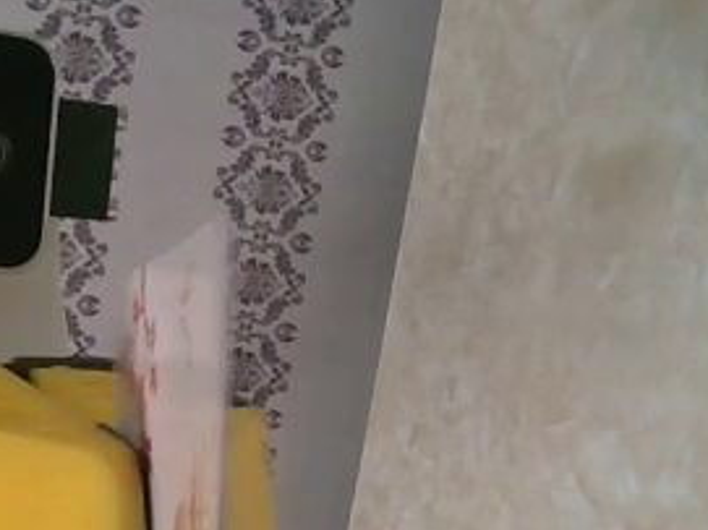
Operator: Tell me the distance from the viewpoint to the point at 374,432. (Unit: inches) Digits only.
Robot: 24.5
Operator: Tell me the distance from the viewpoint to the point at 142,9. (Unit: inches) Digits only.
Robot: 25.6
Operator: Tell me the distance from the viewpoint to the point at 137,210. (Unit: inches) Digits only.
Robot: 25.8
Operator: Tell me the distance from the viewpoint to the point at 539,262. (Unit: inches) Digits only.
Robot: 18.6
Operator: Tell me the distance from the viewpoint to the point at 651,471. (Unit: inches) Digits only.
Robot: 14.5
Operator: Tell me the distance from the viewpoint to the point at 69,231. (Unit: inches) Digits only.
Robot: 25.2
